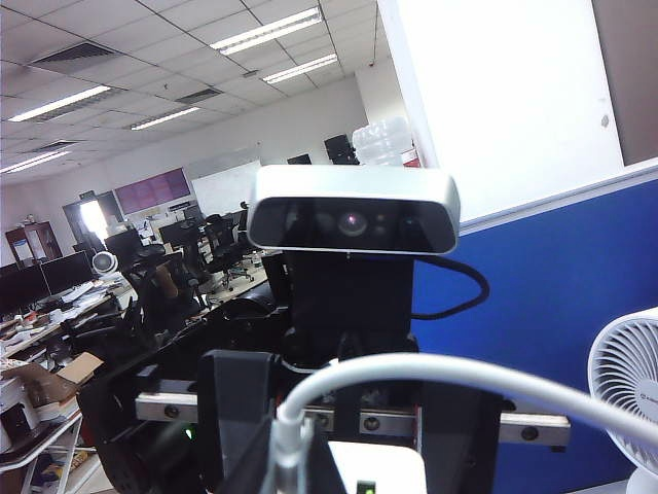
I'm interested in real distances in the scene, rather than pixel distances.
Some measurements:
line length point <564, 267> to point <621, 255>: 7.7 centimeters
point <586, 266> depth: 64.8 centimeters
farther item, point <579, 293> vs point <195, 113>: point <195, 113>
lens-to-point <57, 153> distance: 645.0 centimeters
